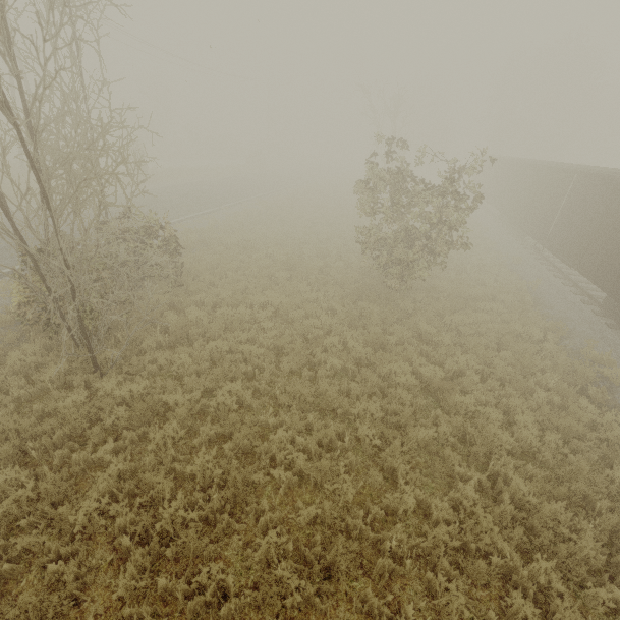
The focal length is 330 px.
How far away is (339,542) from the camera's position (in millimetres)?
4551

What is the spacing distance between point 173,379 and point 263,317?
3.60m

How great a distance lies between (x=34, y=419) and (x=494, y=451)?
937cm

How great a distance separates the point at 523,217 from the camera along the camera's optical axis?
67.6 feet

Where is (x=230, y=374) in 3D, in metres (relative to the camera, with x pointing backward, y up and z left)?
(-7.73, -1.52, 1.89)

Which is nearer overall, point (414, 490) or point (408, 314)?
point (414, 490)

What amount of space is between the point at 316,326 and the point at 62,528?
23.9 ft

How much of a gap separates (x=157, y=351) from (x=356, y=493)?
19.9ft

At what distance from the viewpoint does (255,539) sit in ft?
16.8

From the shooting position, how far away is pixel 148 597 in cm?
425

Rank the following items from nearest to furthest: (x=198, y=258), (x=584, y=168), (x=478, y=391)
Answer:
(x=478, y=391)
(x=198, y=258)
(x=584, y=168)

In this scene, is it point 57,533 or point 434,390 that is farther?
point 434,390

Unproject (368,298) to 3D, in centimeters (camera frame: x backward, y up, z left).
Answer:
(-1237, 43, -220)

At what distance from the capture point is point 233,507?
5.49m

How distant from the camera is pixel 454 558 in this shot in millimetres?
4917

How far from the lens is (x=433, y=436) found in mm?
7323

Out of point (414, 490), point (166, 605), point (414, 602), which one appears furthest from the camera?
point (414, 490)

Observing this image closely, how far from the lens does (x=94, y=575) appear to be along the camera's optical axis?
449 cm

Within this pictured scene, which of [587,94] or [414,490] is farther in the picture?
[587,94]

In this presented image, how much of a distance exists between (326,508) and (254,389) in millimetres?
3462

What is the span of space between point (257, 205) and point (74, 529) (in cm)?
2406

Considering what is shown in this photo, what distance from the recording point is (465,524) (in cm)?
537
